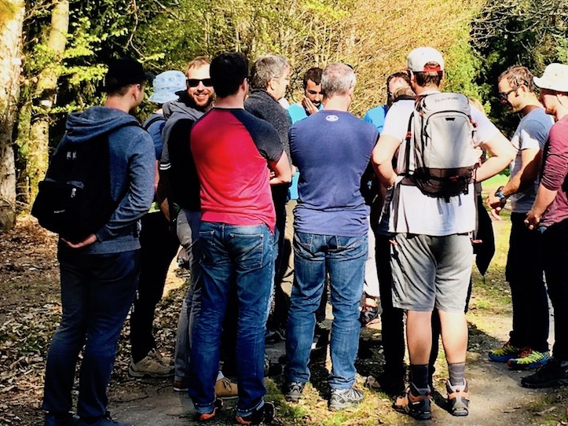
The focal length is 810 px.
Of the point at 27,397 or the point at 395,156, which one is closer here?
the point at 395,156

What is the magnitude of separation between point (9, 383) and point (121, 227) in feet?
7.34

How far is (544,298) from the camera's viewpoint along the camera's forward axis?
20.1 feet

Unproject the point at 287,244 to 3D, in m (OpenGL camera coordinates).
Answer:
(0.05, -0.25, -6.86)

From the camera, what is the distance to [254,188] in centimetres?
473

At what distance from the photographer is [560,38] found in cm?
2159

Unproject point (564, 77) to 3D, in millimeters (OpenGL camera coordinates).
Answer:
(1952, 937, -5374)

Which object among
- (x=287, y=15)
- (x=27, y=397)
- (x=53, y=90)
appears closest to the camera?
(x=27, y=397)

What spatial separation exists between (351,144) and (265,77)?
830 mm

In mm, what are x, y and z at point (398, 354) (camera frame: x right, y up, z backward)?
(788, -942, -5518)

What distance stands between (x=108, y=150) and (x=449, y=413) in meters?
2.72

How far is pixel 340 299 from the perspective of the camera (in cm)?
515

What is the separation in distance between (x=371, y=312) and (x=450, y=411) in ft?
6.51

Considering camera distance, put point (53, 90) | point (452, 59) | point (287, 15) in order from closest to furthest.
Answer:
point (53, 90), point (287, 15), point (452, 59)

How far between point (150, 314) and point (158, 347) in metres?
0.68

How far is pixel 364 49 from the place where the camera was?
22343mm

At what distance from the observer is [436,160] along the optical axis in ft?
15.4

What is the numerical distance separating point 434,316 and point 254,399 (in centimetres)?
147

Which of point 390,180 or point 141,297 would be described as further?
point 141,297

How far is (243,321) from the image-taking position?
4918 millimetres

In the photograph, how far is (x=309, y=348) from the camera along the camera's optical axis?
17.2ft

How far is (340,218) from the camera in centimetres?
494
